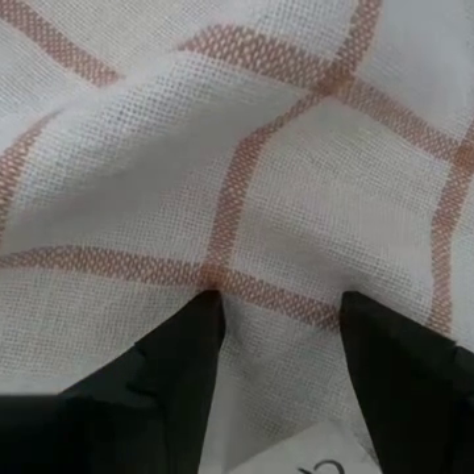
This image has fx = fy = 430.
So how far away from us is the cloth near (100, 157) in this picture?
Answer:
It's about 8.9 cm away.
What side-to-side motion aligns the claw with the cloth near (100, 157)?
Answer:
4.1 cm left, roughly.
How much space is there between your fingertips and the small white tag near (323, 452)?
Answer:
My estimate: 3.5 cm.
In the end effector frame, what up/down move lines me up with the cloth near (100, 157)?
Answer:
Looks like 4.2 cm up.
